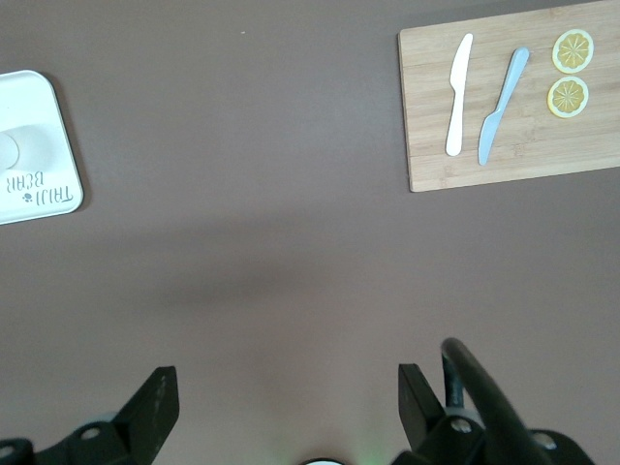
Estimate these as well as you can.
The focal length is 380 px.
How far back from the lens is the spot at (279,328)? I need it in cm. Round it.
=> 65 centimeters.
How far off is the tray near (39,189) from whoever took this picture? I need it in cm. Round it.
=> 60 centimeters.
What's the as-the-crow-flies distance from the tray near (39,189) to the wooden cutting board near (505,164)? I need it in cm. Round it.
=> 75 centimeters.
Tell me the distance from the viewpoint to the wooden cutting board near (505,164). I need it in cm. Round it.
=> 58 centimeters.
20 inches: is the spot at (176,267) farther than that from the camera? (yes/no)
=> Yes.
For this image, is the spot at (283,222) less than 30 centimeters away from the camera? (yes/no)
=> No.
